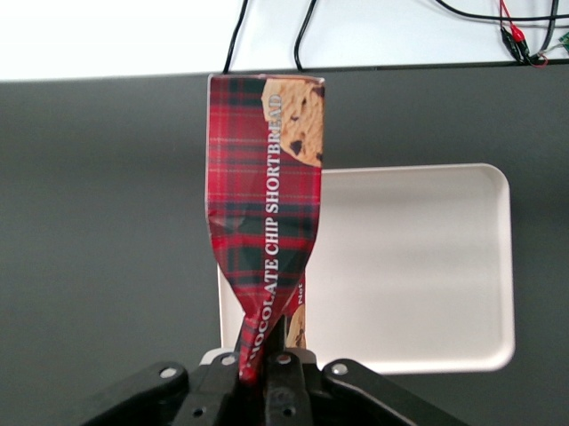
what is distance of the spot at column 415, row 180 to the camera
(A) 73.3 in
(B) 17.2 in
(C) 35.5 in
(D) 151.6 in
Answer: (B) 17.2 in
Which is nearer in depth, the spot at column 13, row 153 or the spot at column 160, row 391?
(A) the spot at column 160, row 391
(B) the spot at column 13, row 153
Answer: (A) the spot at column 160, row 391
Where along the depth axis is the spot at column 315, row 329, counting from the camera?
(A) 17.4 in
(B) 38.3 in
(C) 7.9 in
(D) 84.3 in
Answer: (A) 17.4 in
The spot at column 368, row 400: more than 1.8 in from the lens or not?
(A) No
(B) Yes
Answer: (B) Yes
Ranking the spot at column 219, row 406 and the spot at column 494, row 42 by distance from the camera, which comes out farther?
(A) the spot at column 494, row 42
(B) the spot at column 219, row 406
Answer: (A) the spot at column 494, row 42
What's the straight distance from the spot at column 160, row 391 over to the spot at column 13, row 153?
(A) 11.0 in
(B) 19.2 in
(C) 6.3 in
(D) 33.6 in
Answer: (B) 19.2 in
